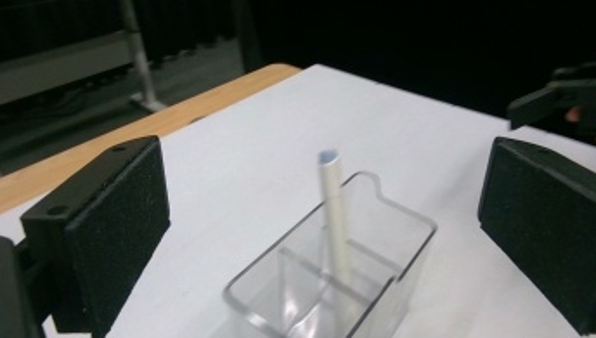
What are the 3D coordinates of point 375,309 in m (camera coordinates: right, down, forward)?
(0.036, 0.066, 0.176)

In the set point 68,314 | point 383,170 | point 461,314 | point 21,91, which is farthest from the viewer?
point 21,91

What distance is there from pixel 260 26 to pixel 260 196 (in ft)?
3.83

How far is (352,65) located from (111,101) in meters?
1.59

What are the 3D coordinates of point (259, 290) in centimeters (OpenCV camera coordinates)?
(-2.1, 6.4, 19.9)

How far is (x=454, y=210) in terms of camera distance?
0.38m

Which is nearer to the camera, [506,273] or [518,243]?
[518,243]

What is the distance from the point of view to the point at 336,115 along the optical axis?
534 mm

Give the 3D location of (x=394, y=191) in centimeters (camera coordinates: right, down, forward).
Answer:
(10.3, 2.4, 40.2)

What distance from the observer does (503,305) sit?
290 mm

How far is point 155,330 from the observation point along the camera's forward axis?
27.5 centimetres

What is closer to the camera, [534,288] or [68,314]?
[68,314]

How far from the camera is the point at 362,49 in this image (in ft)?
3.76

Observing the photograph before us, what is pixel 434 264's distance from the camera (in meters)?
0.32

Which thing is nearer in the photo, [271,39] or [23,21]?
[271,39]

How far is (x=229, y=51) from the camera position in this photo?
280.8cm

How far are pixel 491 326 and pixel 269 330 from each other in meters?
0.20

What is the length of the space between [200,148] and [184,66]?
2.30m

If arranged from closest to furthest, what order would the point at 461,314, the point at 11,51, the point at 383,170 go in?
the point at 461,314 < the point at 383,170 < the point at 11,51

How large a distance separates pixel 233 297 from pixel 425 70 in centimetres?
100.0

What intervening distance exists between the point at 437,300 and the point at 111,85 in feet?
8.19

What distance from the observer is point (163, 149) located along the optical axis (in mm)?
461

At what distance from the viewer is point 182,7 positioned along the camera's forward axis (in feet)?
8.17
